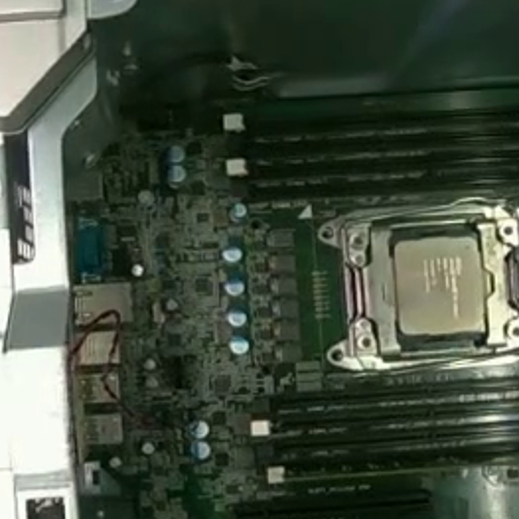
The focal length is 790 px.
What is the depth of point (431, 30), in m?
0.29
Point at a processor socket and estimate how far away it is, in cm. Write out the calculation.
Position in the image: (431, 269)
Edges: (425, 205), (438, 366)
Apparent span = √((438 − 425)² + (366 − 205)²) = 162 px
True span ≈ 7.4 cm
Depth = focal length × true span / apparent span = 790 × 7.4 / 162 = 36.1 cm
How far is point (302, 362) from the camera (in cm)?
35.6
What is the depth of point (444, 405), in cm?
35.5
